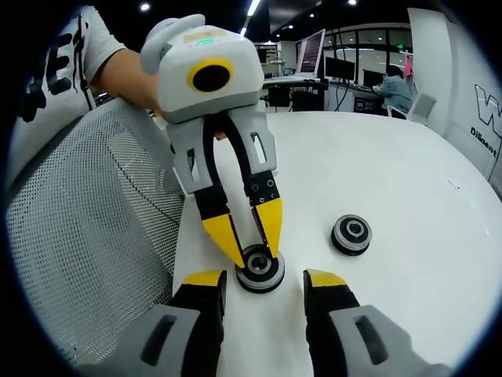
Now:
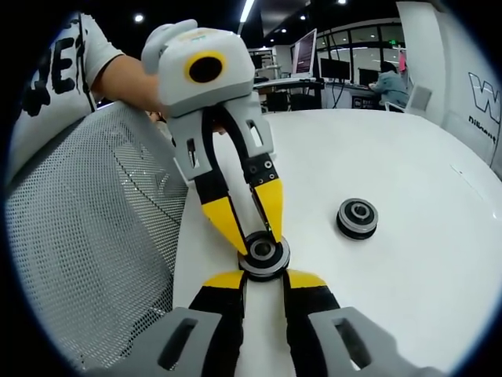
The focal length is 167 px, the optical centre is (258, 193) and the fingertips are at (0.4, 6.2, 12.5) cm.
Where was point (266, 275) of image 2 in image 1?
[262, 288]
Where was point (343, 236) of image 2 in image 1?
[337, 251]
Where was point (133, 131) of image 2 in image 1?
[132, 129]
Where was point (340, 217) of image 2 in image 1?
[334, 233]
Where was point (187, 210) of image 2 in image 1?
[186, 217]
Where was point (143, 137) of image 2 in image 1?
[142, 135]
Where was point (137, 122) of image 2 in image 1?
[136, 120]
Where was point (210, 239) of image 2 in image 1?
[209, 248]
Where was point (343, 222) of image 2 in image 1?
[337, 239]
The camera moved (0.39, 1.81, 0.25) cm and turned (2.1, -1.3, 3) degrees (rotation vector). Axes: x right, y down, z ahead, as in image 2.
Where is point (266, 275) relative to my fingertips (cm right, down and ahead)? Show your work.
In image 1: (262, 288)
Lens distortion: too large to triangulate
Depth: about 11.1 cm
Right of the camera: about 0.6 cm
Down from the camera: about 6.0 cm
From the fingertips = (right, down, depth) - fingertips = (0.6, 6.0, 11.1) - (0.4, 6.2, 12.5) = (0.2, -0.2, -1.4) cm
Is that point where the fingertips would close? yes
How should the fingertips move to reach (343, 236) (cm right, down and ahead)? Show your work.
In image 1: (337, 251)
Lens distortion: too large to triangulate
Depth: about 13.8 cm
Right of the camera: about 8.0 cm
Down from the camera: about 4.1 cm
From the fingertips = (right, down, depth) - fingertips = (8.0, 4.1, 13.8) - (0.4, 6.2, 12.5) = (7.6, -2.1, 1.3) cm
Is that point where the fingertips would close? no
